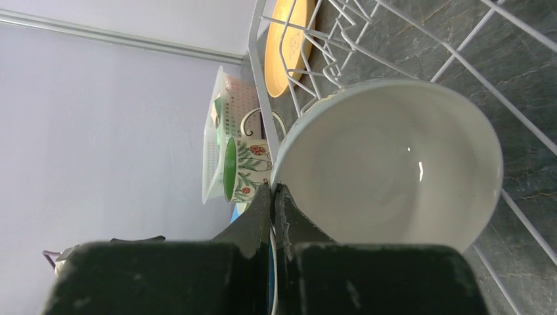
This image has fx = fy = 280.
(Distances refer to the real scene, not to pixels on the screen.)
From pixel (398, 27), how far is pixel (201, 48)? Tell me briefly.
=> 834 mm or so.
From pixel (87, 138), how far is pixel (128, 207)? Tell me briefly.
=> 256 mm or so.
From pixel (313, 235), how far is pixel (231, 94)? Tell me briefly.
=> 600 mm or so.
